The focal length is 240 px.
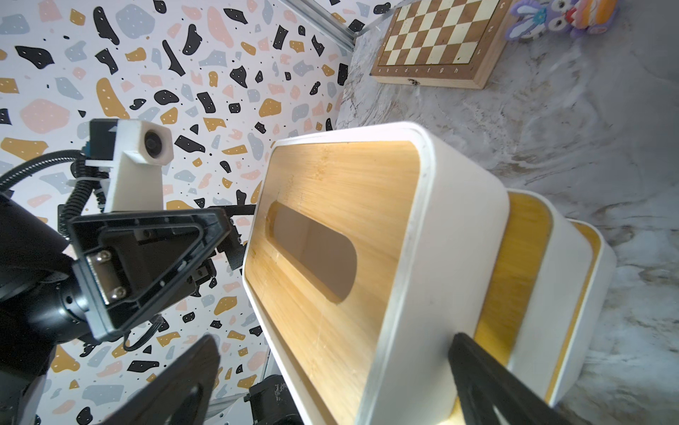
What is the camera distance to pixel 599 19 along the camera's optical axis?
21.8 centimetres

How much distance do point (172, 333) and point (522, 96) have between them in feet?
2.638

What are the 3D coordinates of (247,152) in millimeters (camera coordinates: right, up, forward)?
(-223, 140, 605)

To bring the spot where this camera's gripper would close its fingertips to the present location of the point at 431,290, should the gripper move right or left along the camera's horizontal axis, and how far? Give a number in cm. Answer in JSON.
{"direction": "right", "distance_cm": 3.3}

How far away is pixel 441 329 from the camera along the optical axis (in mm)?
89

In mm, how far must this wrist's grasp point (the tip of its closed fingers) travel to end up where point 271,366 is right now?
725

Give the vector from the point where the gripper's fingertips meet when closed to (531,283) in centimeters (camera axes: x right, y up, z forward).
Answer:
(7.8, 2.4, 0.0)

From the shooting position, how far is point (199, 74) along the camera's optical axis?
1.733 ft

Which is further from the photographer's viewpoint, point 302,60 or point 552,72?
point 302,60

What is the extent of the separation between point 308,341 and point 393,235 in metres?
0.069

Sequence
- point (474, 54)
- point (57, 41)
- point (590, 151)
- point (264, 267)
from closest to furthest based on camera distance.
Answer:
point (264, 267), point (590, 151), point (474, 54), point (57, 41)

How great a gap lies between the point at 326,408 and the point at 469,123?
0.352 meters

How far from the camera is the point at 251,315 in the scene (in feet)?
2.235

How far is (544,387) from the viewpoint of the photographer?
0.134 meters

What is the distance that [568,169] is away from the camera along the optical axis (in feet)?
0.771

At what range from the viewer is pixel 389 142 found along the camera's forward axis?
0.094 meters

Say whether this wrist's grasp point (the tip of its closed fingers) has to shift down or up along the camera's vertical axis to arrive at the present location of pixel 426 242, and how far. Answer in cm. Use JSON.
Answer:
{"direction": "up", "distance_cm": 4.1}

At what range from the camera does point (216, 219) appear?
0.138 metres

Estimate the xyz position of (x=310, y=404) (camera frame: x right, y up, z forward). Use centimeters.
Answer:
(-1.1, -7.8, 10.4)

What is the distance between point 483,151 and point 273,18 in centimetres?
57.0

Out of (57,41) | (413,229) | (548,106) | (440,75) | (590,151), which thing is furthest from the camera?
(57,41)

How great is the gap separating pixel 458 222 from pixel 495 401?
51mm

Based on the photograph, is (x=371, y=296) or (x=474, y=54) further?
(x=474, y=54)

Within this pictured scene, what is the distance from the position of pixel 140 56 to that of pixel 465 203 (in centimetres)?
65.2

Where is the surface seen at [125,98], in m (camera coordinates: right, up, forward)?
(-0.421, 0.211, 0.476)

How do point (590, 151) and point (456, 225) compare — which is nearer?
point (456, 225)

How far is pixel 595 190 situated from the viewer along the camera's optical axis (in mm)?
218
